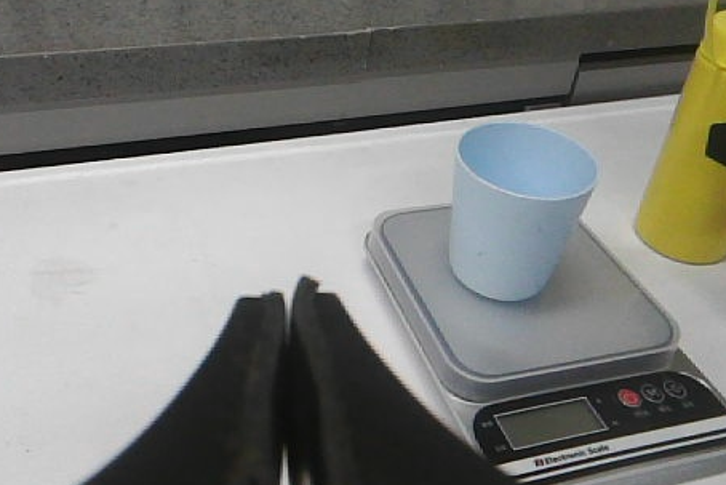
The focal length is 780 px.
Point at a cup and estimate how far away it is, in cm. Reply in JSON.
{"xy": [525, 176], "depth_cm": 45.5}
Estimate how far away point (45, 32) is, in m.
0.575
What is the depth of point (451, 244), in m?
0.458
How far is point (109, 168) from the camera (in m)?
0.604
